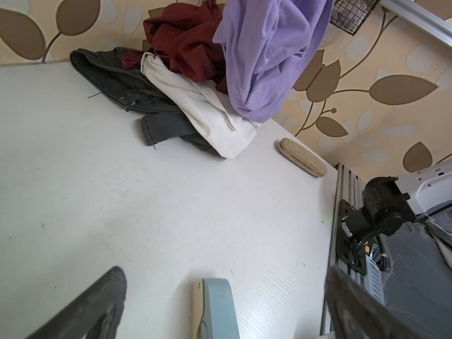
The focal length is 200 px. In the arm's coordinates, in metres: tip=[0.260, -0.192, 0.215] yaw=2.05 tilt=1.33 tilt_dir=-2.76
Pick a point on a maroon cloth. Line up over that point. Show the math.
Maroon cloth: at (185, 37)
Spot straight below the gripper: below the image
Offset right in the image ≈ -0.076 m
Offset up in the image ≈ 0.441 m
Image right, in the arm's axes = (cos(yaw), sin(yaw)) = (cos(2.05), sin(2.05)) = (-0.461, 0.887)
Image up, in the arm's axes = (-sin(yaw), cos(yaw)) = (-0.887, -0.461)
Move = offset right × image right + offset up × image up = -0.076 × (-0.461, 0.887) + 0.441 × (-0.887, -0.461) = (-0.356, -0.271) m
Target = tip + move = (0.260, -0.192) + (-0.356, -0.271) = (-0.096, -0.463) m
Length of the move = √((-0.356)² + (-0.271)²) = 0.447 m
Lined up to begin with (within 0.02 m)? 0.447 ≥ 0.02, so no
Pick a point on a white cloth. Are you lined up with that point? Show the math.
White cloth: at (204, 109)
Spot straight below the gripper: below the image
Offset right in the image ≈ -0.002 m
Offset up in the image ≈ 0.333 m
Image right, in the arm's axes = (cos(yaw), sin(yaw)) = (cos(2.05), sin(2.05)) = (-0.461, 0.887)
Image up, in the arm's axes = (-sin(yaw), cos(yaw)) = (-0.887, -0.461)
Move = offset right × image right + offset up × image up = -0.002 × (-0.461, 0.887) + 0.333 × (-0.887, -0.461) = (-0.294, -0.155) m
Target = tip + move = (0.260, -0.192) + (-0.294, -0.155) = (-0.034, -0.347) m
Length of the move = √((-0.294)² + (-0.155)²) = 0.332 m
Lined up (within 0.02 m)? 0.332 ≥ 0.02, so no
